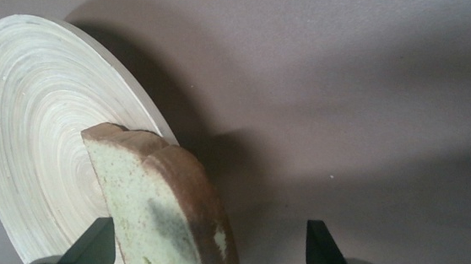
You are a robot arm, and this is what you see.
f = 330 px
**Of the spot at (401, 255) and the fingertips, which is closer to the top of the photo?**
The fingertips.

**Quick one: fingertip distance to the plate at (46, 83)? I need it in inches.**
7.7 inches.

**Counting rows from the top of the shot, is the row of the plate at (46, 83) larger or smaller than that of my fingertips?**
Smaller.

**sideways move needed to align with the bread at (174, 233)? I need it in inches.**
0.8 inches to the left.

